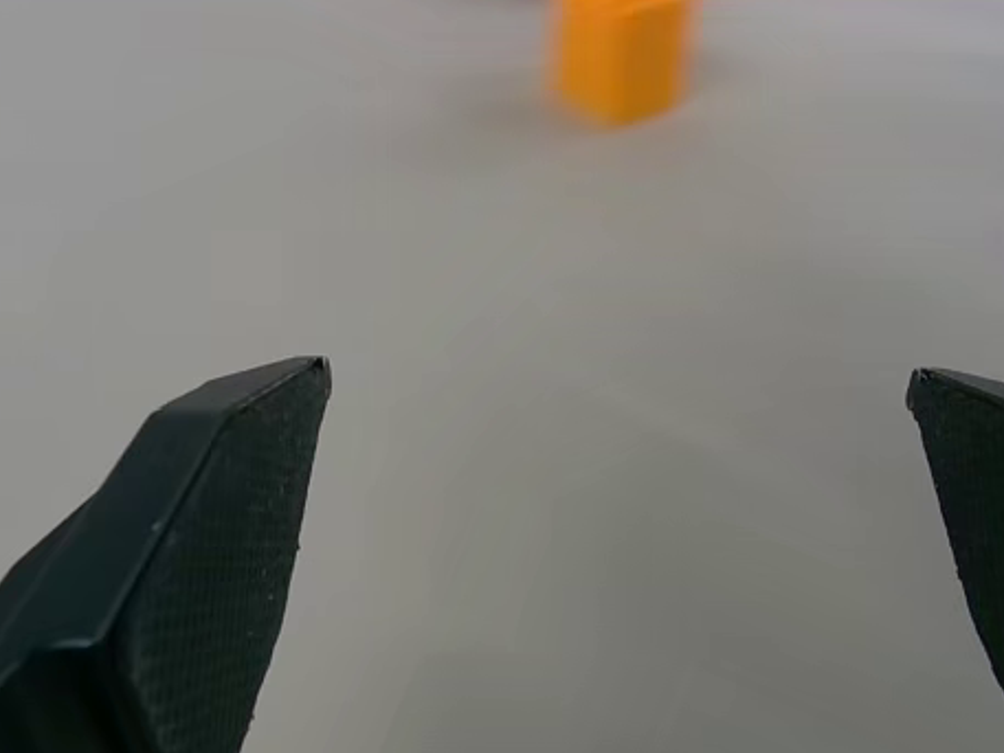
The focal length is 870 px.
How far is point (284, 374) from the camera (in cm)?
9.0
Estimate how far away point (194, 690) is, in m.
0.066
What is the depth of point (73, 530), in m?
0.063
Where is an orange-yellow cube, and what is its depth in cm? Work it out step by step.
Location: (622, 12)
Opposite edges: (557, 36), (689, 40)
Size in the image = sqrt((689 - 557)^2 + (40 - 36)^2) = 132 px
Real size ≈ 4.1 cm
Distance = focal length * real size / size in the image = 870 * 4.1 / 132 = 27.0 cm
